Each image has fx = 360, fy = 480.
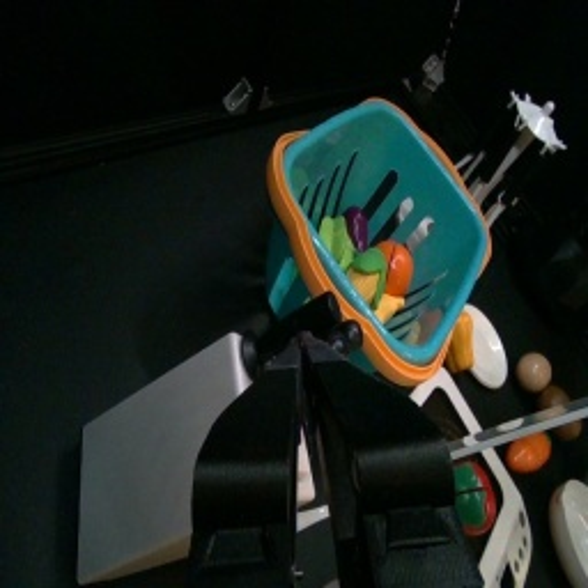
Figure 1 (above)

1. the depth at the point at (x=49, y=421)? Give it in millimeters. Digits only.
336
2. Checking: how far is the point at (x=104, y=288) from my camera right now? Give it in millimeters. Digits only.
409
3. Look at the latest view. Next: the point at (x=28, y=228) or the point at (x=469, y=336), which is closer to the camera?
point at (x=28, y=228)
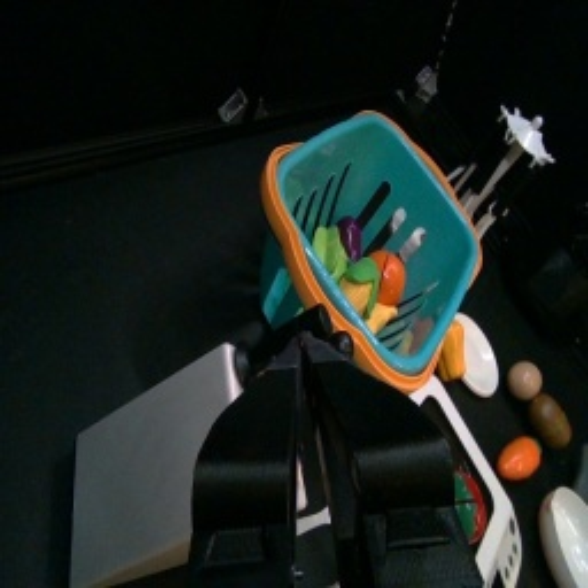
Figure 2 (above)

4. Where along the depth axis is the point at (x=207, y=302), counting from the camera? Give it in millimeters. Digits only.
467
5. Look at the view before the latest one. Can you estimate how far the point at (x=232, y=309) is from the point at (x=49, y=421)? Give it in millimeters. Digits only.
214
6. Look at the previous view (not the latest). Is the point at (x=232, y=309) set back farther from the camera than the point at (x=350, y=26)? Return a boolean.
False
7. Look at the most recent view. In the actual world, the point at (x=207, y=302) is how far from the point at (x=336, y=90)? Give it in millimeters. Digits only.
506
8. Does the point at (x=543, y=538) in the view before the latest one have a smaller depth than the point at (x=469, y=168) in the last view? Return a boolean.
True
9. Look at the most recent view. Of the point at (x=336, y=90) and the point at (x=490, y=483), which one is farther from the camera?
point at (x=336, y=90)
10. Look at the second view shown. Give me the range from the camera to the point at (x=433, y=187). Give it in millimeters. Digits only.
506
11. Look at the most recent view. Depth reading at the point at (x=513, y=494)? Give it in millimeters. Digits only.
526
